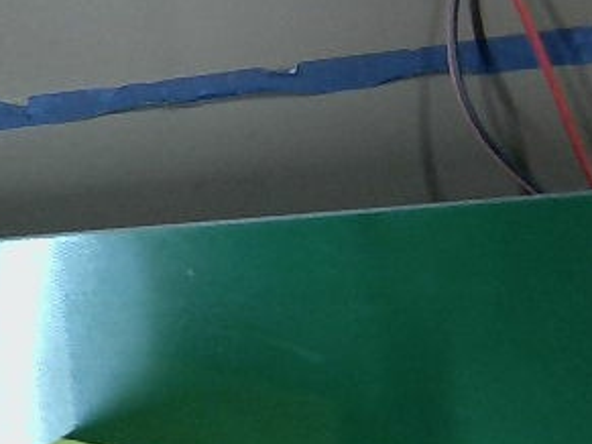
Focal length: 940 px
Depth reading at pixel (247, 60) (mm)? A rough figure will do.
I'd estimate 305 millimetres.
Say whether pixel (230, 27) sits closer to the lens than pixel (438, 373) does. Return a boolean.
False
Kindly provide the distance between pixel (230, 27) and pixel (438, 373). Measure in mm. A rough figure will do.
Estimated: 146 millimetres.
